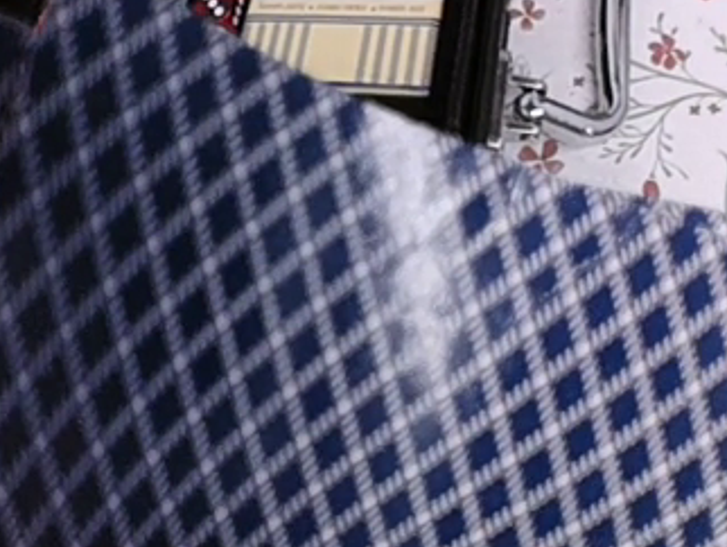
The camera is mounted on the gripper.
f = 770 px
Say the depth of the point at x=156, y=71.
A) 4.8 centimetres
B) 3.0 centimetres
A)
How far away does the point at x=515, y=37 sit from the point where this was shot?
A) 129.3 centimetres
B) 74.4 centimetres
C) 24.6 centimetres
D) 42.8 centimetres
C)
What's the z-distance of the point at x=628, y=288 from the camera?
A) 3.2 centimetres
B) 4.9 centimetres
B)
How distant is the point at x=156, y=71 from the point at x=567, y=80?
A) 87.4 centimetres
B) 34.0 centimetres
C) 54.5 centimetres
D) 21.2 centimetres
D)
